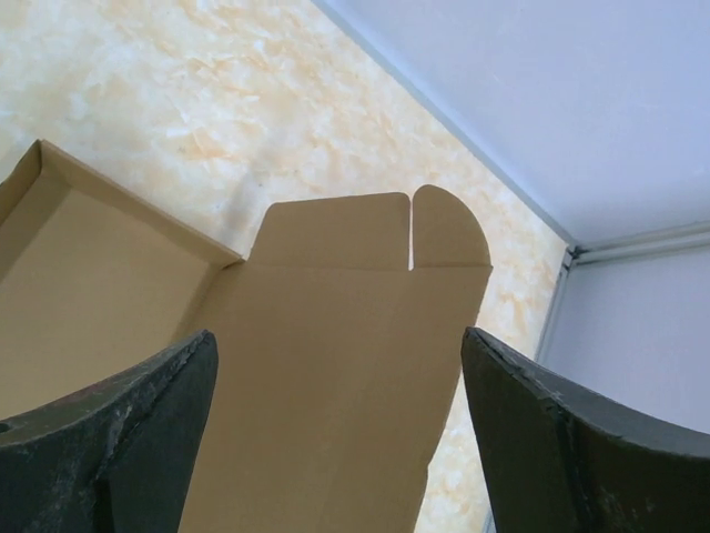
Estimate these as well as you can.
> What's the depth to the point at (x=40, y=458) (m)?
That's 0.062 metres.
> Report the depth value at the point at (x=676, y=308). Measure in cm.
The point at (x=676, y=308) sits about 66.0 centimetres away.
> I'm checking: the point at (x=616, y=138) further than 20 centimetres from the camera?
Yes
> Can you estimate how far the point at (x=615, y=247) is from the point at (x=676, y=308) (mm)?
148 millimetres
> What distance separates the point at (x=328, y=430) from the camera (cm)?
Around 28.3 centimetres.
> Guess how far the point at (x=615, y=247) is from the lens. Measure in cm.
Maybe 77.7 centimetres.
